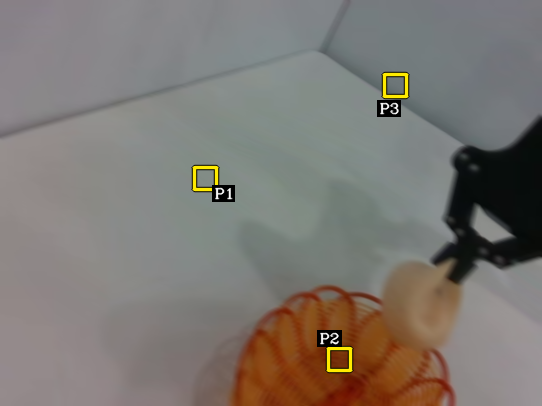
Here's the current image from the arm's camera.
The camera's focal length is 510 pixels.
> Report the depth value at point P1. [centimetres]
Approximately 51.3 cm.
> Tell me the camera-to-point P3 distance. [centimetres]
Roughly 89.2 cm from the viewpoint.
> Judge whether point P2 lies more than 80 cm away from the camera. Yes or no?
No.
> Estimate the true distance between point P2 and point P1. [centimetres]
Just about 22.2 cm.
